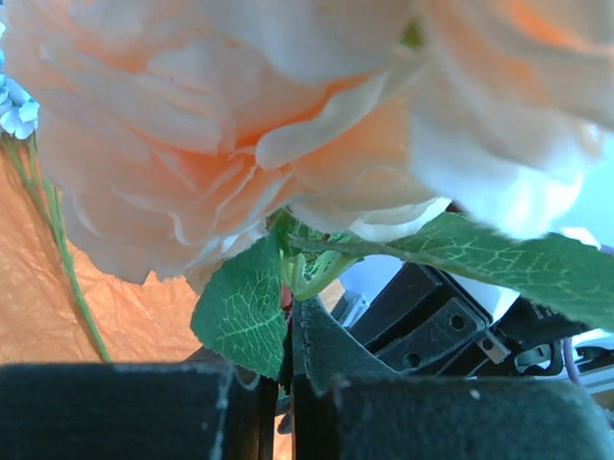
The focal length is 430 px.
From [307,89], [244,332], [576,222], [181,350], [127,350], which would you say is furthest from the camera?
[576,222]

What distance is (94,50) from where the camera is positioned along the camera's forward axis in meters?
0.07

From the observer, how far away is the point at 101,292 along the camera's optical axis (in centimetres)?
37.9

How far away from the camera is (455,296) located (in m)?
0.25

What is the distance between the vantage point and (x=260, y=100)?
2.55 inches

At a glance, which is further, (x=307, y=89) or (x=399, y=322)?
(x=399, y=322)

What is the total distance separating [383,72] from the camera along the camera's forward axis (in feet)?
0.20

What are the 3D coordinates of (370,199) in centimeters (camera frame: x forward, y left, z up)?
(7.5, -1.1, 0.5)

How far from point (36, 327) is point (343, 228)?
324 millimetres

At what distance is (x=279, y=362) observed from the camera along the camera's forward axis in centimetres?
7.9

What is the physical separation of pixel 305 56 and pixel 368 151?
1.8 cm

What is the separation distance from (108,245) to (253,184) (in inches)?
1.33

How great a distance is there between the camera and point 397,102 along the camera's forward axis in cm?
6.5

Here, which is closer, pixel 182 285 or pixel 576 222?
pixel 182 285

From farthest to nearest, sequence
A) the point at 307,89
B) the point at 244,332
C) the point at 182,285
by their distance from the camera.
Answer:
the point at 182,285, the point at 244,332, the point at 307,89

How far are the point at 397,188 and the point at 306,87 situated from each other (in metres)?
0.02

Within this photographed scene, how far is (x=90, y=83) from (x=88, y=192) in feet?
0.07

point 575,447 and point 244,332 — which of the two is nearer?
point 575,447

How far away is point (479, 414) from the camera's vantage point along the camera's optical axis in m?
0.03

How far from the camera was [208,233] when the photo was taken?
7.4 centimetres

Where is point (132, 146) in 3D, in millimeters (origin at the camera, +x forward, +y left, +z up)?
(71, 29, 14)

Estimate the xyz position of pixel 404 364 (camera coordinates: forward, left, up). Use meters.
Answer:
(0.238, -0.053, -0.074)
